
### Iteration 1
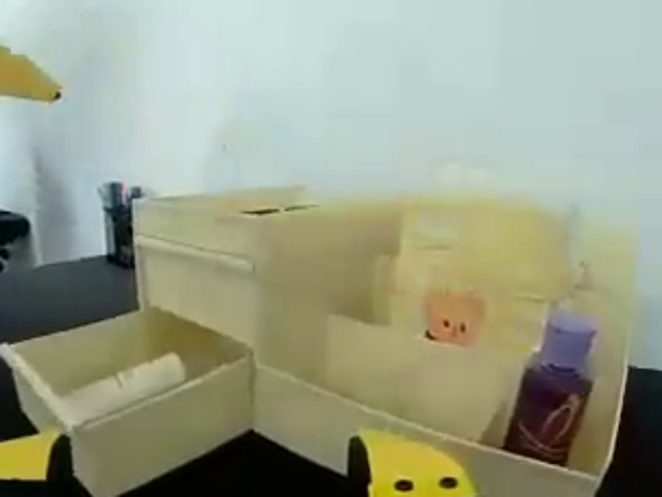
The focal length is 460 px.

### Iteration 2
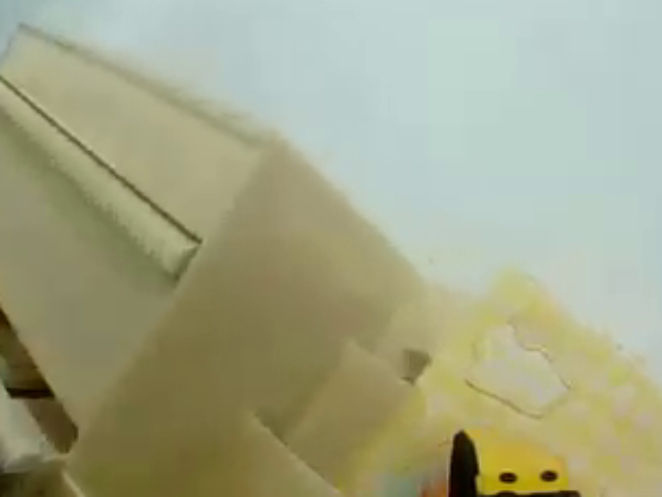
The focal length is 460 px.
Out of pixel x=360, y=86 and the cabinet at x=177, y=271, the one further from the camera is pixel x=360, y=86.
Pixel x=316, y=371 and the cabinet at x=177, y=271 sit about 112 millimetres from each other.
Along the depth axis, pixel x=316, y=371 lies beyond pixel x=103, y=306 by 91 millimetres.
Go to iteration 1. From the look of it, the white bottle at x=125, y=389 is 287 millimetres from the camera.
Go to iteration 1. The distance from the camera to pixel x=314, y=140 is 558 millimetres.
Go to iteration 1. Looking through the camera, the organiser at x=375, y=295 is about 380 millimetres away.
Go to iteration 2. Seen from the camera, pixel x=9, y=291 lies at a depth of 112 millimetres.
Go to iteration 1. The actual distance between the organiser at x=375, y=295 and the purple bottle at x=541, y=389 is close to 190 millimetres.
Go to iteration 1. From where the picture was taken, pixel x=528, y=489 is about 187 millimetres away.
